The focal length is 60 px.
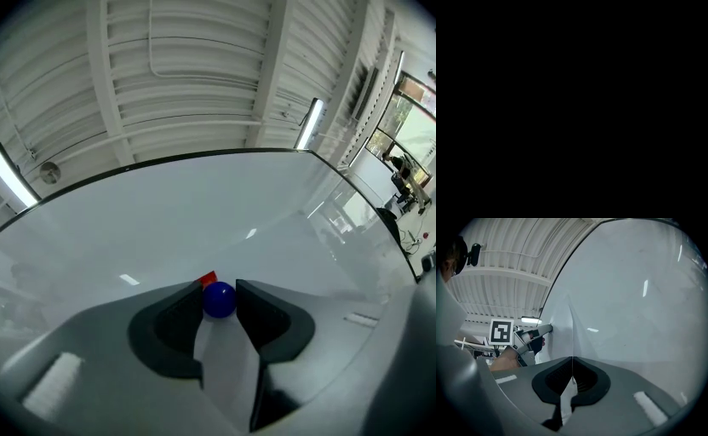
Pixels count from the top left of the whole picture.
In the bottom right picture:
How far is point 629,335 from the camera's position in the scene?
0.200 ft

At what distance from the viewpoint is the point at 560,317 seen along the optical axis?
19.7cm

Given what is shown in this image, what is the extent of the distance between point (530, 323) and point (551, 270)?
1922mm

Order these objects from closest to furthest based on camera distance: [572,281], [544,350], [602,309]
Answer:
[602,309] → [572,281] → [544,350]

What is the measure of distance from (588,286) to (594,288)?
0.02m

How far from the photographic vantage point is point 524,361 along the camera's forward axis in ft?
0.49

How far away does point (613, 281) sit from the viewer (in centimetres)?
7.8

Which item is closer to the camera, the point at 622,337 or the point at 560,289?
the point at 622,337

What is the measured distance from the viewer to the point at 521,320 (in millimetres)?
1374

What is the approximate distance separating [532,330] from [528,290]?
161.1cm

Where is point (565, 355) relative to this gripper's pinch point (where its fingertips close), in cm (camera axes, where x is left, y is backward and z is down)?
(1.3, -5.1, 2.3)

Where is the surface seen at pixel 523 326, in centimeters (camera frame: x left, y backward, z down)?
(195.1, -218.5, 2.2)

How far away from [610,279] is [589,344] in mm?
115

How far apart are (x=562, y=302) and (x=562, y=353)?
153 mm

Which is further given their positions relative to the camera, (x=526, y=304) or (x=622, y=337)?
(x=526, y=304)

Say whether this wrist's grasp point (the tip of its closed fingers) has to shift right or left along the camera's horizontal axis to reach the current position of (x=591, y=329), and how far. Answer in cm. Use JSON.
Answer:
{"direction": "right", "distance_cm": 3.9}

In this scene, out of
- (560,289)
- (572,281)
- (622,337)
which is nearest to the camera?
(622,337)

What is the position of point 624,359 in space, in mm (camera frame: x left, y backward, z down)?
(-64, -61, 41)

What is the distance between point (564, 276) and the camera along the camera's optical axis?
0.21 metres

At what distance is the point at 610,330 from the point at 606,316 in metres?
0.02

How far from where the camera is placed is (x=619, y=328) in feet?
0.24

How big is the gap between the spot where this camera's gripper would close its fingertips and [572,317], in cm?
8.4

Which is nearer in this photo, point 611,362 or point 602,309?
point 611,362

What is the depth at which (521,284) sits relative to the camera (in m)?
1.04

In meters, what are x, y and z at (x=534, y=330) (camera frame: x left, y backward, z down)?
(0.121, -0.186, 0.014)

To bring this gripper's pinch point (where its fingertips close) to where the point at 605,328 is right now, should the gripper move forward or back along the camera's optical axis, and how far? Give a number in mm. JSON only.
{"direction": "back", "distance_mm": 19}

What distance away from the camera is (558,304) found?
219 mm
